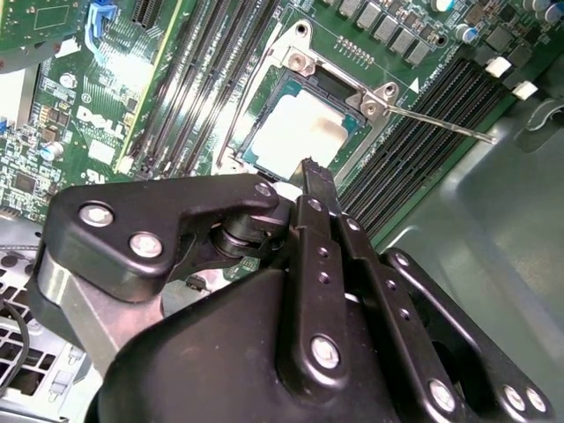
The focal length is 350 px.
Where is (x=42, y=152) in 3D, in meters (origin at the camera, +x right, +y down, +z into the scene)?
(-0.134, -0.032, 0.194)

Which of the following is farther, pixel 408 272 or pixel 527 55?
pixel 527 55

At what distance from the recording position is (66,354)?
0.789ft

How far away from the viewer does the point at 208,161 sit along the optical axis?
206 millimetres

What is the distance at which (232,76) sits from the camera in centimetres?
17.8

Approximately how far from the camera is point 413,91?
184mm

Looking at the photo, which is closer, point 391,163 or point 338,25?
point 338,25

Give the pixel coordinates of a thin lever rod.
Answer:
(441, 122)

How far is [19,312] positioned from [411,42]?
30.2 cm

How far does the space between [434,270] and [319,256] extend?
126 mm

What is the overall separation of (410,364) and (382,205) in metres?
0.160

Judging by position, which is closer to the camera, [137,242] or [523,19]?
[137,242]

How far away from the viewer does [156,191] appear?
8.8 centimetres

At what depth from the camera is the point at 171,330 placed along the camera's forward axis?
2.42 inches

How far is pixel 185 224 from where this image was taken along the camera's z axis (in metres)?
0.090

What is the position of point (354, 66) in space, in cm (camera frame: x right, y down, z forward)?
(3.7, -7.3, 17.7)

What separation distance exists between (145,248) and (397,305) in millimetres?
62

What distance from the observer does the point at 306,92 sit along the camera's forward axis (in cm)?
17.8
